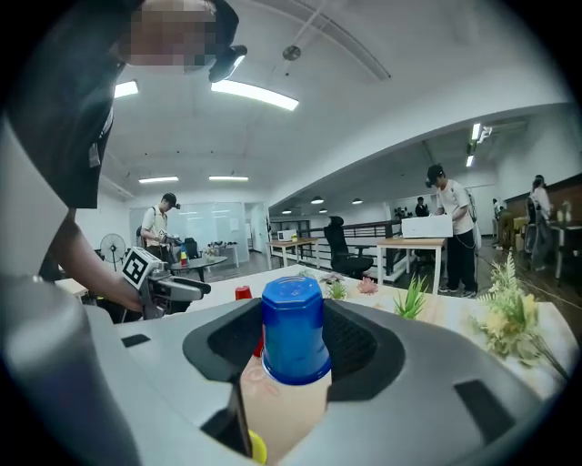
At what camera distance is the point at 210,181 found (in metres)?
4.589

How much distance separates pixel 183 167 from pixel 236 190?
221.7 cm

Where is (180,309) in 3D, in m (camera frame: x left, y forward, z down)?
(0.271, 0.253, 0.187)

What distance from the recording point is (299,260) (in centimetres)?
407.7

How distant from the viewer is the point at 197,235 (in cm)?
439.5

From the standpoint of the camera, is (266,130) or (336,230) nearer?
(336,230)

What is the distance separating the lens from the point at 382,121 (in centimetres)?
166.2

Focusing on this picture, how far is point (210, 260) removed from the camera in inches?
65.01

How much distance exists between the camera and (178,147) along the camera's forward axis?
9.758 feet

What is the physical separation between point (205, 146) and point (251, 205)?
310.0 cm

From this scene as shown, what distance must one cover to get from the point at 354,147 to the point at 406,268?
8.180ft

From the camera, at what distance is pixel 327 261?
3.509 m

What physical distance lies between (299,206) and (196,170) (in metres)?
4.518

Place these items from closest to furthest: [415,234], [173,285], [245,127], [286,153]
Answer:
[173,285], [415,234], [245,127], [286,153]

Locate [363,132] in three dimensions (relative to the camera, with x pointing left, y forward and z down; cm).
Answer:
(-130.1, 201.4, -183.5)

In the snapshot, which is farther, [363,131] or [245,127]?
[245,127]

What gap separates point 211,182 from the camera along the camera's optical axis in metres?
4.605

